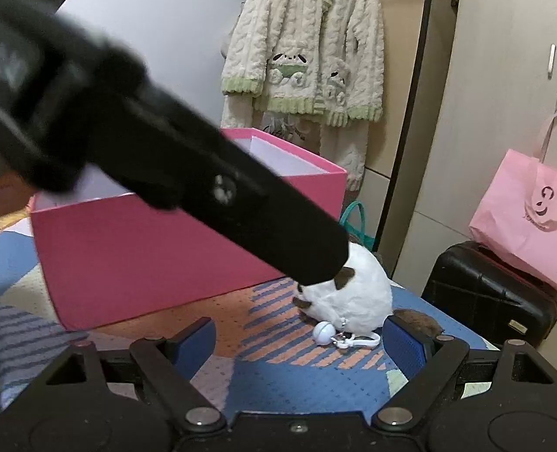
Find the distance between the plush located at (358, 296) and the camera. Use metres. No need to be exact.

0.24 m

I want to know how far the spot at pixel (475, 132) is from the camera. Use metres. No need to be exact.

0.77 m

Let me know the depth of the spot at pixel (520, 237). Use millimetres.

611 mm

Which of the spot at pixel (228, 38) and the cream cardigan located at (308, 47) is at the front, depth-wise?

the cream cardigan located at (308, 47)

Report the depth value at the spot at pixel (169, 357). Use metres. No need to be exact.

0.09 m

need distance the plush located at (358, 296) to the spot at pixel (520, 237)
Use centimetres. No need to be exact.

62 cm

